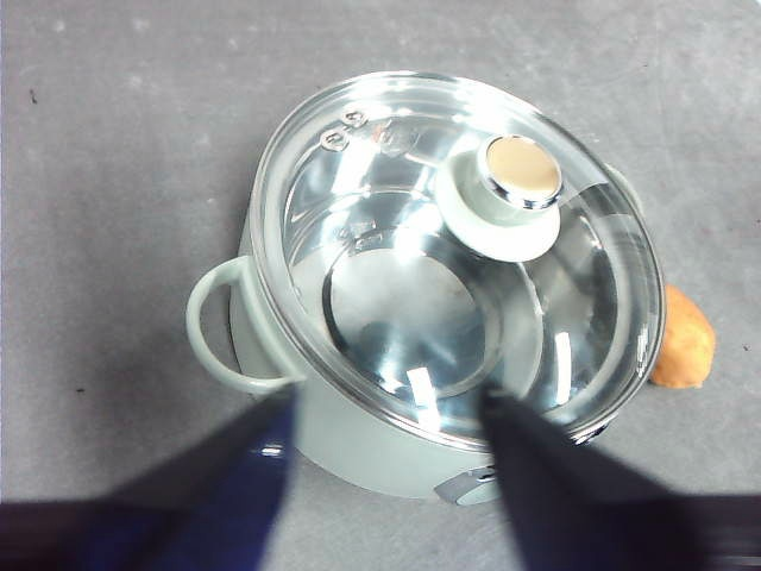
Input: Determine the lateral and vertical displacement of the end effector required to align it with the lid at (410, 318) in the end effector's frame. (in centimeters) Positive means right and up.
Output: 1.5, -8.8
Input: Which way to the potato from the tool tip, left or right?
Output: right
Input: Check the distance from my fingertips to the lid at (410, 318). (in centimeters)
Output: 26.2
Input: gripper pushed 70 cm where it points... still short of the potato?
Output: No.
